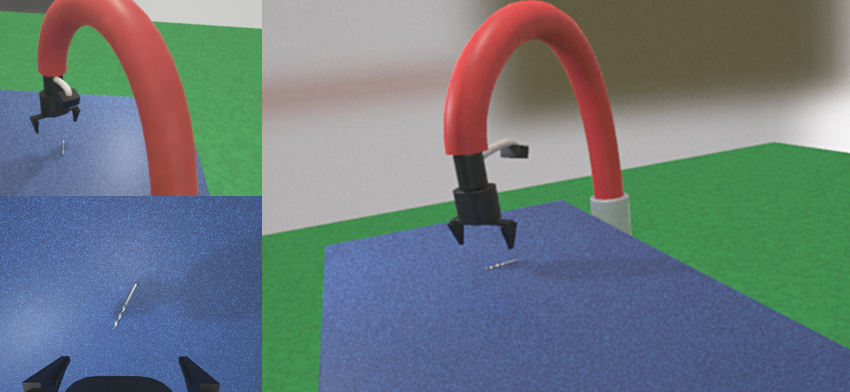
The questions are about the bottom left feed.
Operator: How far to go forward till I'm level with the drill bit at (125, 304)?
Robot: 46 millimeters
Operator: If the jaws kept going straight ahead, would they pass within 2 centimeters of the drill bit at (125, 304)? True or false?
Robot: false
